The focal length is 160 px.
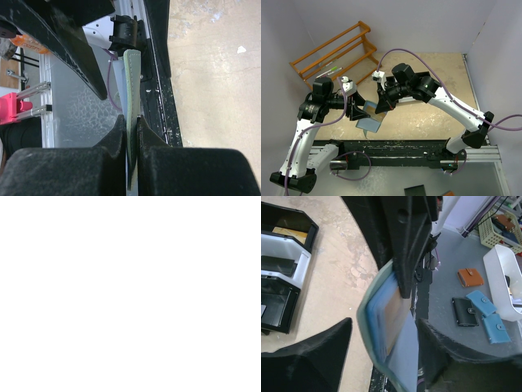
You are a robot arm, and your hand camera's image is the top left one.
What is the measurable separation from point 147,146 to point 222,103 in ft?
1.23

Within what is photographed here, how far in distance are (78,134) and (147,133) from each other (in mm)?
574

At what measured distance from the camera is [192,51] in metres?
0.43

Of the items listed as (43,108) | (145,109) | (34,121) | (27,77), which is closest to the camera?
(145,109)

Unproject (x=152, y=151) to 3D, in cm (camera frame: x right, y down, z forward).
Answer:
(0.5, 1.2, 3.7)

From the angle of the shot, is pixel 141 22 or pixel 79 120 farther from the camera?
pixel 79 120

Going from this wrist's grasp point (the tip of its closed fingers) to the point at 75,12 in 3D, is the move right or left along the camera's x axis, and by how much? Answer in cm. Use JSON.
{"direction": "left", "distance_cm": 5.0}

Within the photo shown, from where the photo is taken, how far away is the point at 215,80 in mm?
398

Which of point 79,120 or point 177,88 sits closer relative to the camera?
point 177,88

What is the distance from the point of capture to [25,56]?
1.70 metres

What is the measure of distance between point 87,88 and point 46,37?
20.23 inches

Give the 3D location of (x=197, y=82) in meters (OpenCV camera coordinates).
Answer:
(0.168, -0.047, 0.420)

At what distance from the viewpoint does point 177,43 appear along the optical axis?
0.46 metres

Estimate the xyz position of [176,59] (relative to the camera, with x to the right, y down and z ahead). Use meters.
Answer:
(0.123, -0.117, 0.454)

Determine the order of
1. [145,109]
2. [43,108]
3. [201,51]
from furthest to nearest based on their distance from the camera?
[43,108], [145,109], [201,51]

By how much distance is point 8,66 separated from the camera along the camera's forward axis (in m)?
2.41

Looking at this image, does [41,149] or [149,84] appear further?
[149,84]

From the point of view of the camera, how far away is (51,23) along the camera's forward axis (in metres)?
0.11

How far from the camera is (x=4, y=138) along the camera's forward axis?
0.92 metres

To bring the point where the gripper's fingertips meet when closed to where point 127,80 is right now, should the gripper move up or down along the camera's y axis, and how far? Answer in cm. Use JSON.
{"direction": "up", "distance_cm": 2.9}

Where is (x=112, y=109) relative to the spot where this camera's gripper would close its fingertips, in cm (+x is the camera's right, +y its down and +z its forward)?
(-6.8, 1.8, 39.4)

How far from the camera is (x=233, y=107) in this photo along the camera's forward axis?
1.223ft

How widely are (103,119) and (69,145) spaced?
0.20 meters

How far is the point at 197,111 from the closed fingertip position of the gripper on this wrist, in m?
0.31

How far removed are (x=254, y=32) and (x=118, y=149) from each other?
446 millimetres

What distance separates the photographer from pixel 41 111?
2.345ft

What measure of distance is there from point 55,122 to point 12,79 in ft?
7.54
